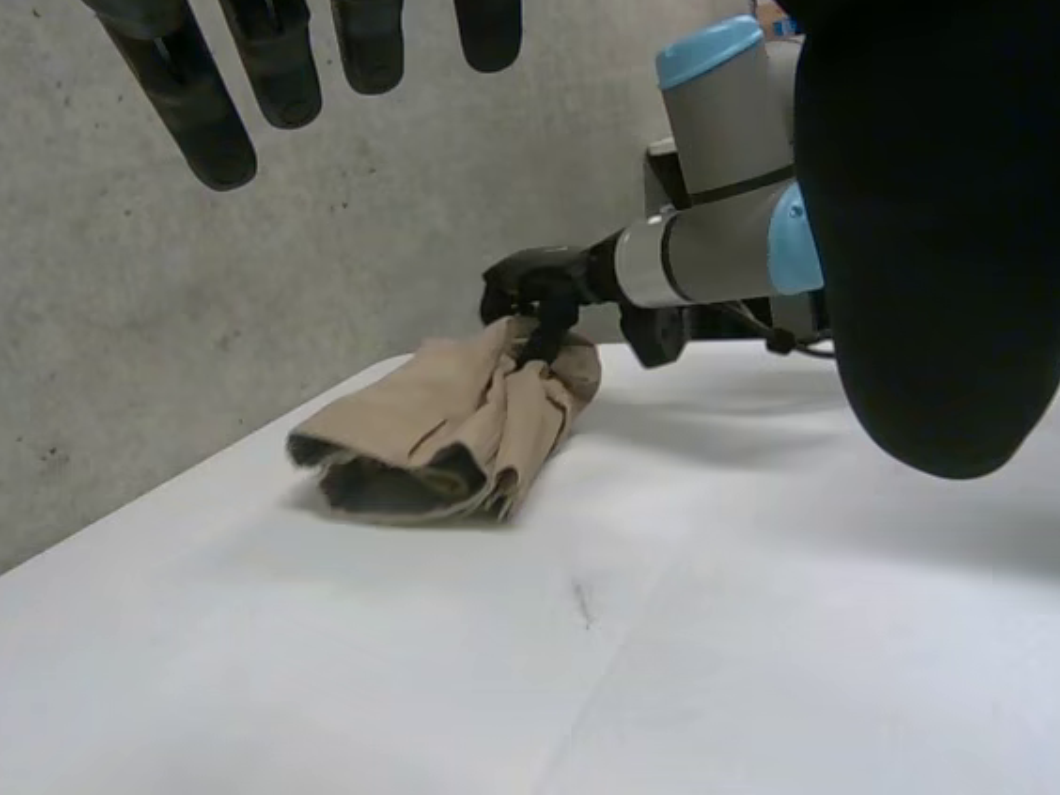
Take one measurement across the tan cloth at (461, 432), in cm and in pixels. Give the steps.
Real span ≈ 24.8 cm
Edges: (338, 512), (595, 348)
Span in pixels = √((595 − 338)² + (512 − 348)²) = 305 px
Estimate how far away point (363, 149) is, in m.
0.979
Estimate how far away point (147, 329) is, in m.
0.728
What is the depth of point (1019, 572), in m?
0.354
